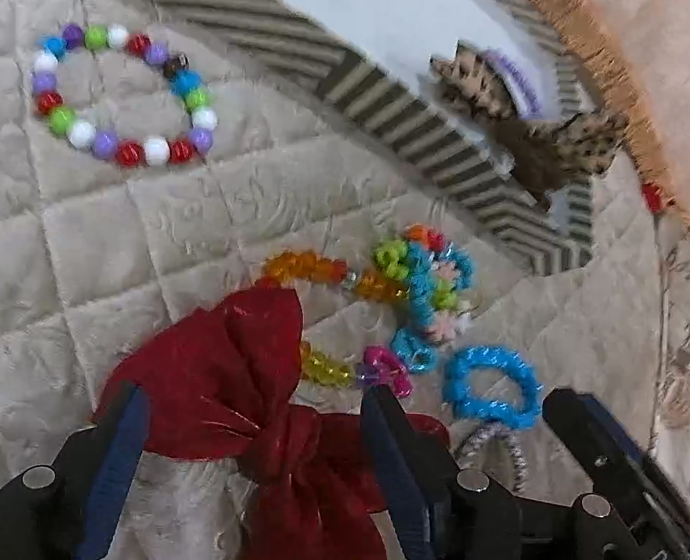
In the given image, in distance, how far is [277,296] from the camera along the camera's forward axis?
131 mm

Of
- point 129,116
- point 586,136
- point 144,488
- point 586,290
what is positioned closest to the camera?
point 144,488

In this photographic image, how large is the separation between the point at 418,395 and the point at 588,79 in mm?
462

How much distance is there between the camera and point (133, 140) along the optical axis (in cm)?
14.0

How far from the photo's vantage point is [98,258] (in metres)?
0.124

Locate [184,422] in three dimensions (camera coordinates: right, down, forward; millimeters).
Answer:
(-43, 40, 113)

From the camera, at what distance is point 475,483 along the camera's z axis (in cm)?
7.8

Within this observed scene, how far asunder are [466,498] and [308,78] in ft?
0.562

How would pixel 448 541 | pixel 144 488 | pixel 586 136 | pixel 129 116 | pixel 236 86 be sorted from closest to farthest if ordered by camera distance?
pixel 448 541 → pixel 144 488 → pixel 129 116 → pixel 236 86 → pixel 586 136

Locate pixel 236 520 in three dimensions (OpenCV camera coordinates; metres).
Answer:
(-0.033, 0.081, 0.130)

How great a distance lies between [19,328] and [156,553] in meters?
0.084

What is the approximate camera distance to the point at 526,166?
23.2 cm

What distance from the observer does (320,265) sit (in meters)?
0.164

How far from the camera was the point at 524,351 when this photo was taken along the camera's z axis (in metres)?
0.243

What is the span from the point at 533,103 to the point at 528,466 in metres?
0.264

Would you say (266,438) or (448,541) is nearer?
(448,541)

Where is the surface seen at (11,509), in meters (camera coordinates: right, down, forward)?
(-0.055, 0.040, 0.053)

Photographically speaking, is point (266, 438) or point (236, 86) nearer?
point (266, 438)

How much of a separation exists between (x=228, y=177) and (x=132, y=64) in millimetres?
62

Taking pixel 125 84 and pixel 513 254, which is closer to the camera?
pixel 125 84

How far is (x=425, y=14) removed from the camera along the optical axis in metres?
0.268

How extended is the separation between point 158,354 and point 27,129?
0.091 meters

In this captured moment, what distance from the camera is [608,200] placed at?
15.20 inches
